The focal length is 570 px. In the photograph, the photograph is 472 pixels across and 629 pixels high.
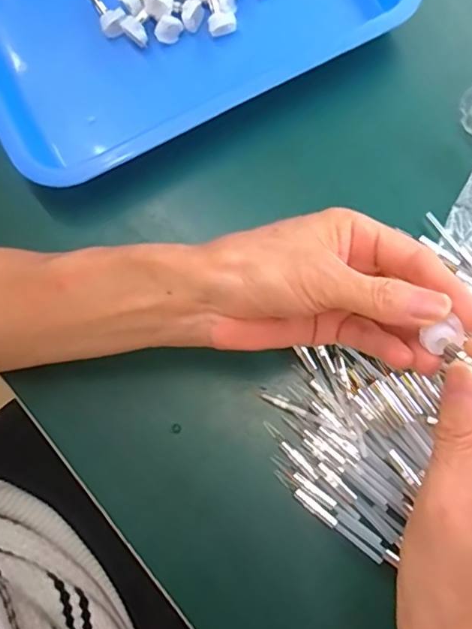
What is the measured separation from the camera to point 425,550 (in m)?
0.202

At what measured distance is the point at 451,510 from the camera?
0.197m

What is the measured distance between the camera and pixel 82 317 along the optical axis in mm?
285

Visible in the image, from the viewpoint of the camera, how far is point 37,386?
33.6cm

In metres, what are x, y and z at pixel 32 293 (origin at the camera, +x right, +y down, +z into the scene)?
(-0.099, -0.010, 0.289)

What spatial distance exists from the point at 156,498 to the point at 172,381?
67mm

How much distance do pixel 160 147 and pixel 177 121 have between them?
0.73 inches

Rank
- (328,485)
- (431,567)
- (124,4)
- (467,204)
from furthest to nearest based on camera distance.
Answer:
1. (124,4)
2. (467,204)
3. (328,485)
4. (431,567)

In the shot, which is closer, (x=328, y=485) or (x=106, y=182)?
(x=328, y=485)

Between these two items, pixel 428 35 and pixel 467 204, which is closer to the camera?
pixel 467 204

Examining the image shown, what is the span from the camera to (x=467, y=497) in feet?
0.664

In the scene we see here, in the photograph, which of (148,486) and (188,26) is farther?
(188,26)

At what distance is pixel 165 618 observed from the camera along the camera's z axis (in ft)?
1.453

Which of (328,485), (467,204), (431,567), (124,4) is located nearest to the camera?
(431,567)

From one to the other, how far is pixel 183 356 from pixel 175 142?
0.134m

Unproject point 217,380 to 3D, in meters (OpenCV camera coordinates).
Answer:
(-0.010, 0.040, 0.339)

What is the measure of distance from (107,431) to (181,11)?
277mm

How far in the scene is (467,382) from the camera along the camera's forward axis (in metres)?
0.217

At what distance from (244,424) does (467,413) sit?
0.147 meters

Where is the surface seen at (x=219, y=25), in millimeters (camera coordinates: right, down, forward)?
(-10, -192, 384)

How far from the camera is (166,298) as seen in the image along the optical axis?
0.267 m

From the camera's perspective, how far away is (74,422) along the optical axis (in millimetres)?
334

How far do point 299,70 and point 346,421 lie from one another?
0.723ft
